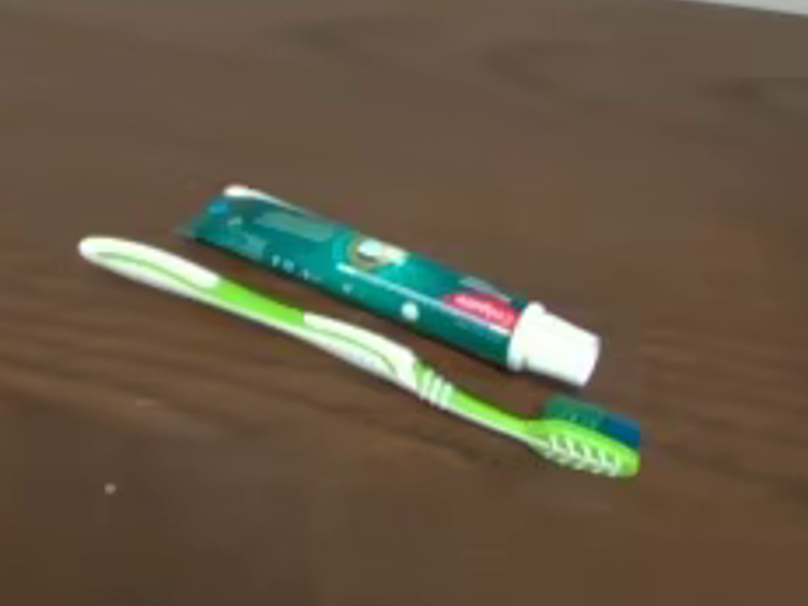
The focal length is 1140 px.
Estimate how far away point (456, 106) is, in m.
0.491
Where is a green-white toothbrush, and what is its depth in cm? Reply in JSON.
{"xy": [582, 439], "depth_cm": 32.4}
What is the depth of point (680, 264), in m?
0.415
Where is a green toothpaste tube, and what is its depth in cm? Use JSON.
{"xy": [410, 288], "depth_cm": 35.7}
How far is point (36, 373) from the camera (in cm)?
33.2
